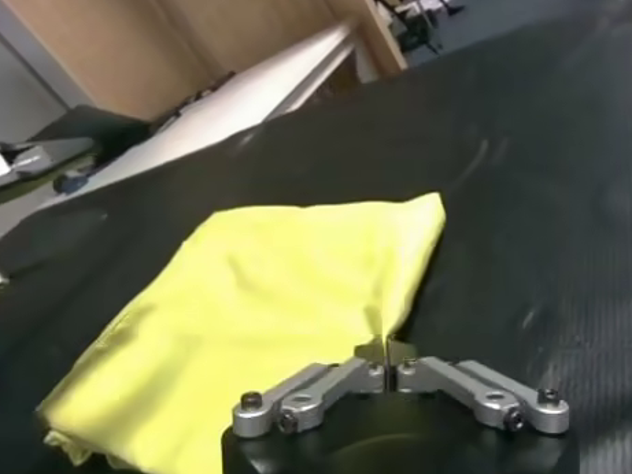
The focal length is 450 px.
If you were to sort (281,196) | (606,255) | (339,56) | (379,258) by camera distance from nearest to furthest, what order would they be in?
(606,255) < (379,258) < (281,196) < (339,56)

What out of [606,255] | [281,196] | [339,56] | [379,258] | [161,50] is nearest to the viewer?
[606,255]

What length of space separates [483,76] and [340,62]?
81.3 cm

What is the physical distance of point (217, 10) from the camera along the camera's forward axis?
61.91 inches

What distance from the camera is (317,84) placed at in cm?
108.0

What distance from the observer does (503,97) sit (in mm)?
358

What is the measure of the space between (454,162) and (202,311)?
0.211 meters

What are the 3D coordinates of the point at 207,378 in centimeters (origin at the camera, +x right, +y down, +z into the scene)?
(-6.6, 8.7, 28.4)

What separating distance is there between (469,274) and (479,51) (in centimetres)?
32.5

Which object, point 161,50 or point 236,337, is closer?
point 236,337

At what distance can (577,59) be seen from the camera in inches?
13.13

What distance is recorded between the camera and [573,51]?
1.134 feet

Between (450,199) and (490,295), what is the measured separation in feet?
0.321

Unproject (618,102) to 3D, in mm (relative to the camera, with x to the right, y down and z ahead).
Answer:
(191, -85, 266)

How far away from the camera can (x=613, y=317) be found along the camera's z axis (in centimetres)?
16.8

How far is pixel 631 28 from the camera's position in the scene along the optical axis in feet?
1.044

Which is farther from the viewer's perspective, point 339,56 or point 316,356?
point 339,56

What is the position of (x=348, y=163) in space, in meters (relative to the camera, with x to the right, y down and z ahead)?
(0.033, -0.071, 0.442)

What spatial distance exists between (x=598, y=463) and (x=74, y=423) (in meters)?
0.275

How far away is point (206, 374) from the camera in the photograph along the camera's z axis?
0.939ft

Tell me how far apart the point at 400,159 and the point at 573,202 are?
0.173m

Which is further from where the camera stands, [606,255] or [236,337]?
[236,337]

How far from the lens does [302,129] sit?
613 mm
